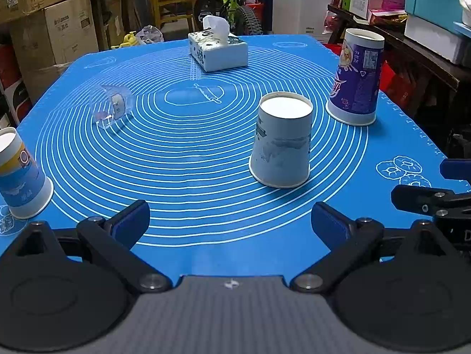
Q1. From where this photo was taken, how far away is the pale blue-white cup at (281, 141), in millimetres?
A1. It's about 236 millimetres away.

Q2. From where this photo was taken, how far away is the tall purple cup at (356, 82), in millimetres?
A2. It's about 319 millimetres away.

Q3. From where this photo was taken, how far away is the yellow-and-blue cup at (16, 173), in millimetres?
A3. It's about 201 millimetres away.

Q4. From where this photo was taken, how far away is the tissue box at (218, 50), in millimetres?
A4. It's about 478 millimetres away.

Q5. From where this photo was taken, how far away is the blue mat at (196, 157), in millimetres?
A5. It's about 305 millimetres away.

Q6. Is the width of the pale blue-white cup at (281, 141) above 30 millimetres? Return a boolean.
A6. true

